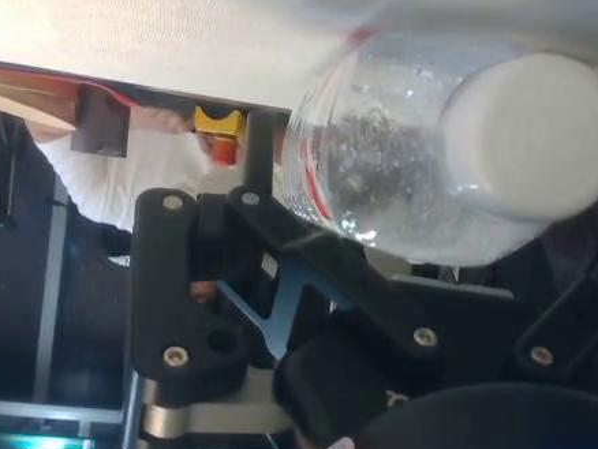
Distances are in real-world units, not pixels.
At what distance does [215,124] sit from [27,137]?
3117mm

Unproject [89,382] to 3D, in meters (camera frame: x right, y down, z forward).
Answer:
(-1.129, 0.855, 4.472)

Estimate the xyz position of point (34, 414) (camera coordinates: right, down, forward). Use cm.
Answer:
(-135.0, 97.2, 425.0)

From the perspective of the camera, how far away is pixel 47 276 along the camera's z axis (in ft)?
13.981

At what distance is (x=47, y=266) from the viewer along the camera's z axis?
13.951 ft

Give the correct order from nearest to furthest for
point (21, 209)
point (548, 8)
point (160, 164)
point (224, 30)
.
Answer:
point (548, 8)
point (224, 30)
point (160, 164)
point (21, 209)

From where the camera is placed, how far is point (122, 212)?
6.014 feet

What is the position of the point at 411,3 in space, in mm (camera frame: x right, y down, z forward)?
(27, -53, 205)

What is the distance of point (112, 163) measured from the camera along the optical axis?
1.799m

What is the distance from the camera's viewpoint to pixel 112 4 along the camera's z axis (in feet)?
0.882

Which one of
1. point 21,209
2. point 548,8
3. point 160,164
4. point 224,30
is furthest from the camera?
point 21,209

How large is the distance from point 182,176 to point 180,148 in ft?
0.206

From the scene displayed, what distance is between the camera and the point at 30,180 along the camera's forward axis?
162.99 inches

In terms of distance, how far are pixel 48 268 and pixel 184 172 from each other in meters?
2.643

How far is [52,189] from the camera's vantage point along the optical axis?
4179 mm

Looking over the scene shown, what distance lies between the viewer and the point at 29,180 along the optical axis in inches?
162.91

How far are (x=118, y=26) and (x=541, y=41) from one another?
0.159 m

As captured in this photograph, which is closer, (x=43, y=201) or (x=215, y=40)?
(x=215, y=40)

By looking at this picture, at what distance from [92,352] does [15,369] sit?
38.6 cm

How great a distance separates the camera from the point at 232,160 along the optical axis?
1261mm

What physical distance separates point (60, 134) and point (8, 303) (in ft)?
9.120
